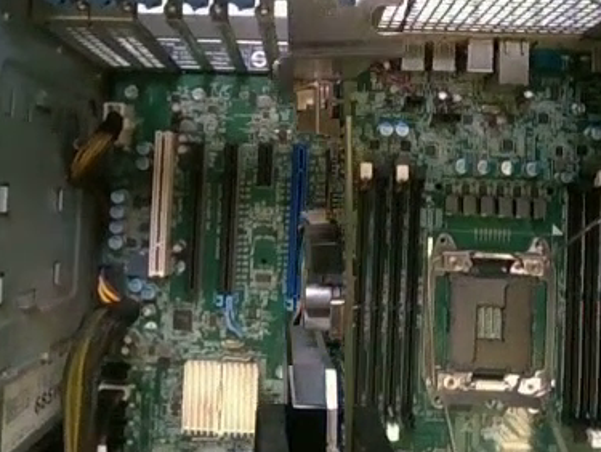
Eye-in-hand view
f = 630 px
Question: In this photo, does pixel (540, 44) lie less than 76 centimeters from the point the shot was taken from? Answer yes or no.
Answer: Yes

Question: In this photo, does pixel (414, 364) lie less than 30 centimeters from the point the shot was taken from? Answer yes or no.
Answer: No

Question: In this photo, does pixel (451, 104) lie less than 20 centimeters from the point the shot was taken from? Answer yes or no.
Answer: No

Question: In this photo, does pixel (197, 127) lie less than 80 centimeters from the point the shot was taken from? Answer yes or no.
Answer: Yes

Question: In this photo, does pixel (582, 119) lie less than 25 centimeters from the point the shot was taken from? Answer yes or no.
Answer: No

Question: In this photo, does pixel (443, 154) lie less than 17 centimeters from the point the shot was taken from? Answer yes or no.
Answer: No

